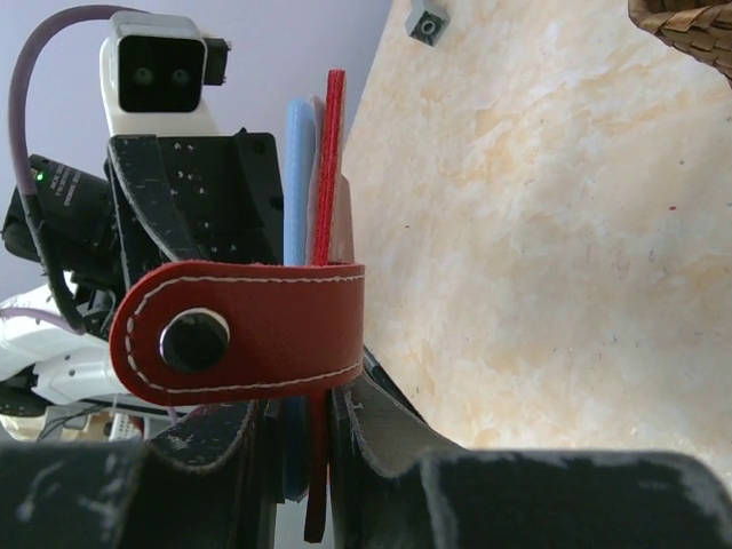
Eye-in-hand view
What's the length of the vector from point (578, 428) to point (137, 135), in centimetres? Straight line: 27.6 cm.
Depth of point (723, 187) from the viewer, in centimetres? Estimated at 24.6 cm.
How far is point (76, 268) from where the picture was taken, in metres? Roughly 0.289 m from the viewpoint.
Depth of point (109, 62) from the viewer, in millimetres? Roughly 225 mm from the viewpoint.
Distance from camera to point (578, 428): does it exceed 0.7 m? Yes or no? no
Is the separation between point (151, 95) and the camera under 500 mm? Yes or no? yes
